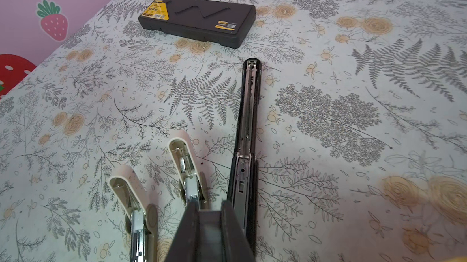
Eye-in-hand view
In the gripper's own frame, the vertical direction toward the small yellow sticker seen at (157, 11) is up.
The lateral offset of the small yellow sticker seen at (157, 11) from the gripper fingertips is 11.0 centimetres left.
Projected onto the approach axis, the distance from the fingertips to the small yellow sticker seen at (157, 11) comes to 40.0 centimetres.
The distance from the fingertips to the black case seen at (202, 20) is 34.3 centimetres.
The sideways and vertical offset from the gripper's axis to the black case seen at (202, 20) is 0.9 centimetres left and 5.8 centimetres up.
